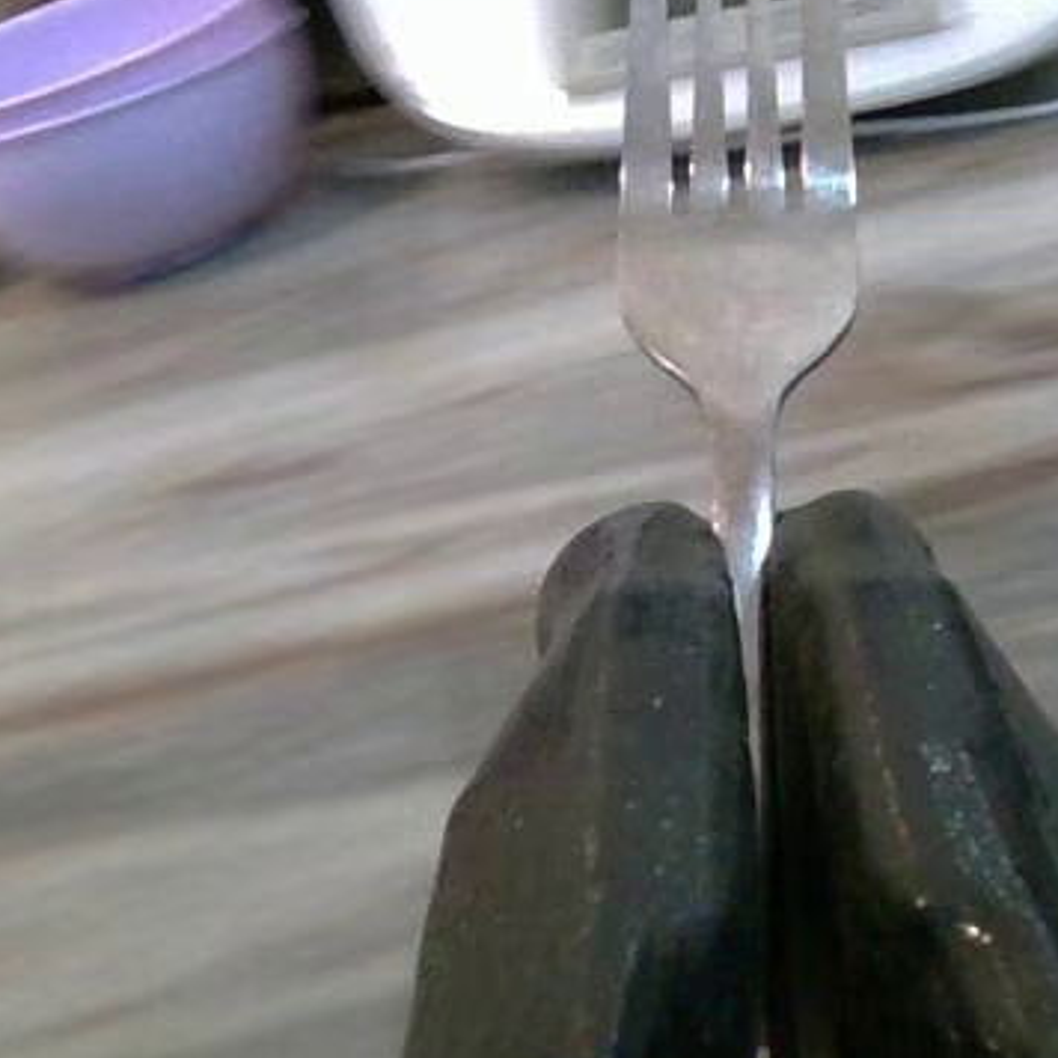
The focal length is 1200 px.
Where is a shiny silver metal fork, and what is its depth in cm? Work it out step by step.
Pixel: (738, 271)
Opposite edges: (619, 276), (857, 276)
Size in pixels = 857 - 619 = 238 px
Actual size: about 2.4 cm
Depth = focal length * actual size / size in pixels = 1200 * 2.4 / 238 = 12.1 cm
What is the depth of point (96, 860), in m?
0.16
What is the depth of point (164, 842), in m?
0.16
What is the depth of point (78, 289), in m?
0.35
